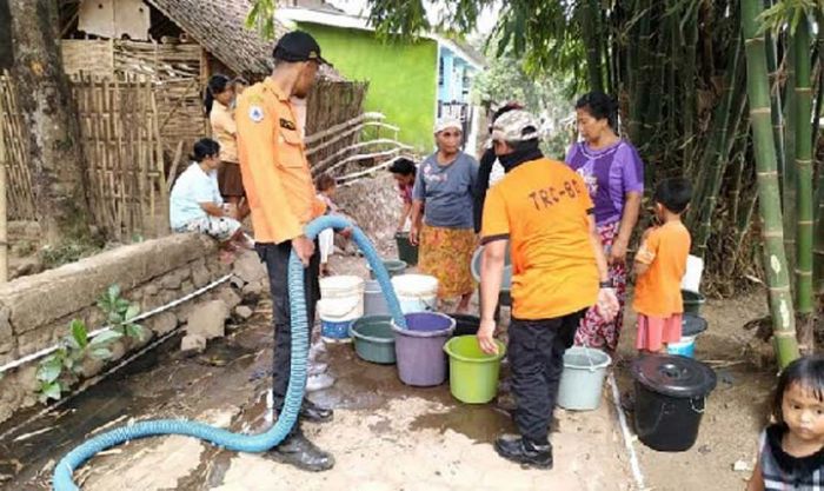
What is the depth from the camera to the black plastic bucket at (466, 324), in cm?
424.6
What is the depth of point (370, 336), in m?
4.176
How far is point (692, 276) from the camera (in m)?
4.512
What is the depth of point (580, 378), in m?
3.545
